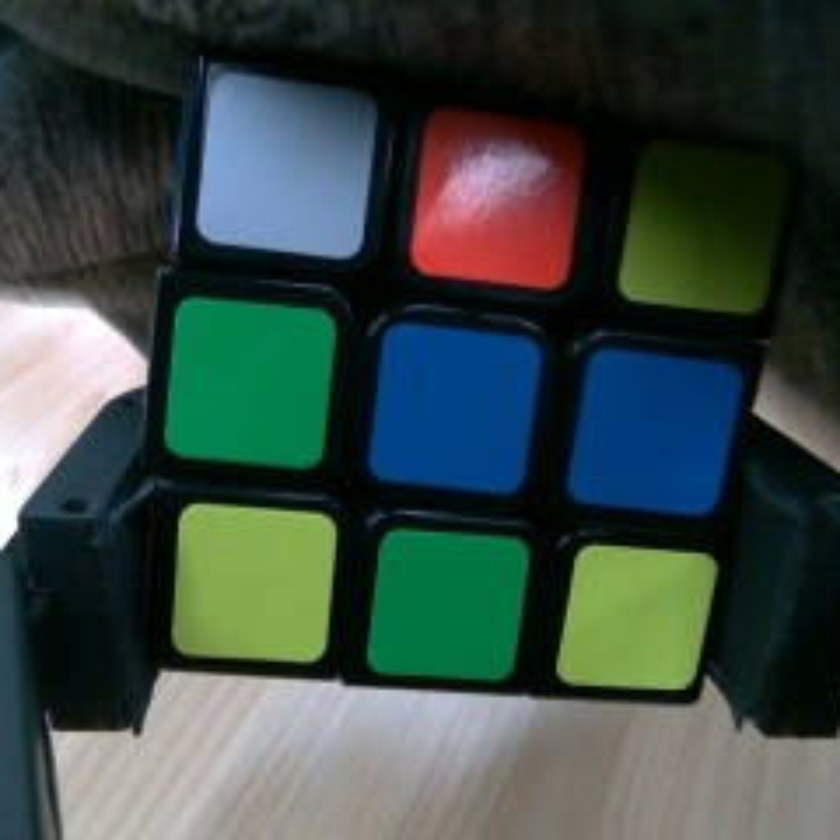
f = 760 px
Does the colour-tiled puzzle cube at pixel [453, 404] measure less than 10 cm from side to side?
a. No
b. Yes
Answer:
b
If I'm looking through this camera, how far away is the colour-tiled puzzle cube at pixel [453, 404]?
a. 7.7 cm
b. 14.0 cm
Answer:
a
